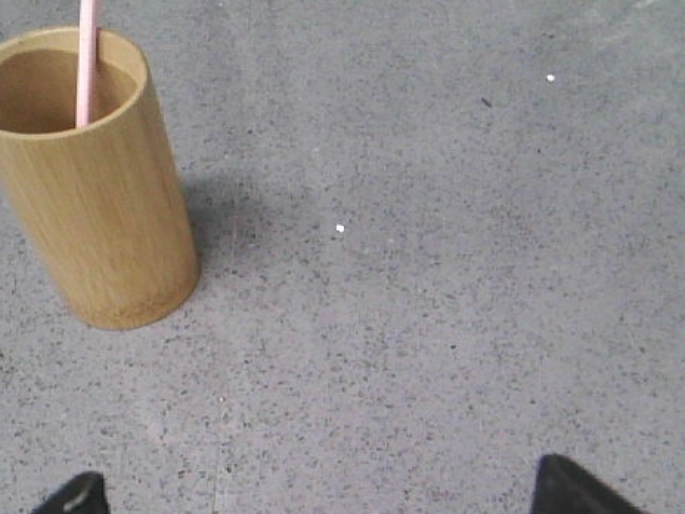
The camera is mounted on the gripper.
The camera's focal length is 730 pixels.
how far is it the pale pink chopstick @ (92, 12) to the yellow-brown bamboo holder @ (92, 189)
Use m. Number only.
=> 0.082
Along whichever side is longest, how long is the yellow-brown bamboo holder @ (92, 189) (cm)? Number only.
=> 14.7
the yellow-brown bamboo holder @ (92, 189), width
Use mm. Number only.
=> 76
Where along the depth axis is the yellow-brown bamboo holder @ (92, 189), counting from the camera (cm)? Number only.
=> 31.3
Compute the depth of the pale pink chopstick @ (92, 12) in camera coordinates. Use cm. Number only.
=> 32.6
